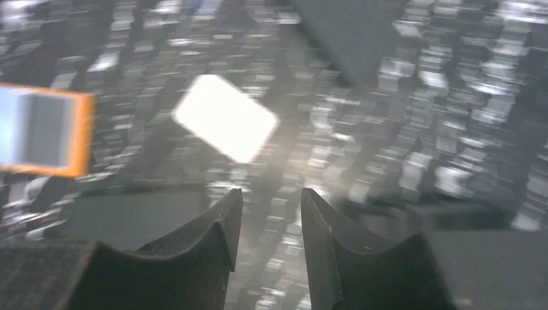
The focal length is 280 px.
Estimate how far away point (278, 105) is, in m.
0.37
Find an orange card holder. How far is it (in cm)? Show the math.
Pixel: (46, 114)
Edge pixels: (39, 174), (48, 88)
Span in pixels = sqrt((48 - 39)^2 + (174 - 88)^2) = 86 px
Physical span: about 10.8 cm
Distance = focal length * physical span / span in pixels = 280 * 10.8 / 86 = 35.2 cm
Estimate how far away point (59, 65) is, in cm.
35.2
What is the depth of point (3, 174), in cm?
34.6
